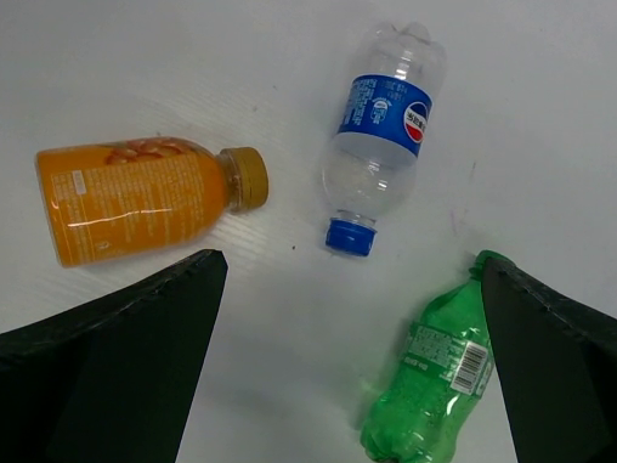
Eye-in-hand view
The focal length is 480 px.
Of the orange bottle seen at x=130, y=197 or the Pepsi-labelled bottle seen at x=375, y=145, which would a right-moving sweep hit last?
The Pepsi-labelled bottle
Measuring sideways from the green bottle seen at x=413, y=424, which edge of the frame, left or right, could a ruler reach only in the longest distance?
Left
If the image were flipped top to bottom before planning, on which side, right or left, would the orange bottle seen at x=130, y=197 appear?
Left
